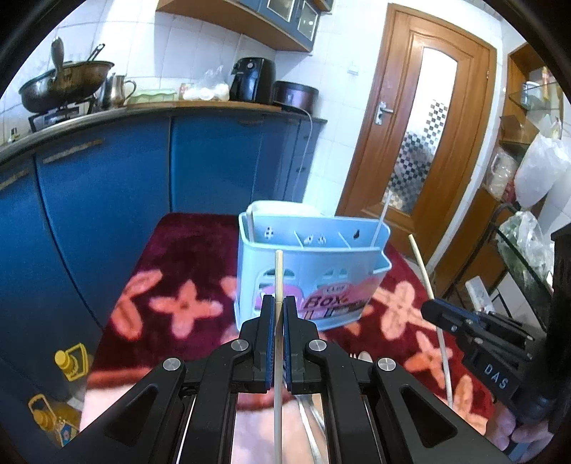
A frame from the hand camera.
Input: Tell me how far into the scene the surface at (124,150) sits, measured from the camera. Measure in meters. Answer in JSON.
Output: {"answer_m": 0.391}
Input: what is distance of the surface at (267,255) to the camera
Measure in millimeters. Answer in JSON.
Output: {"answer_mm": 194}
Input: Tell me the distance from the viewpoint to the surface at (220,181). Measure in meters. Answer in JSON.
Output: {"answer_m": 0.786}
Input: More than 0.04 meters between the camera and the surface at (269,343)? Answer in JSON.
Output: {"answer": true}
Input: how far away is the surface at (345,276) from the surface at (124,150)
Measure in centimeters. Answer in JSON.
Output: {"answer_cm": 53.6}
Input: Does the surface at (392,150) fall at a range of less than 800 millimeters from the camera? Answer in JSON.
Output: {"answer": false}
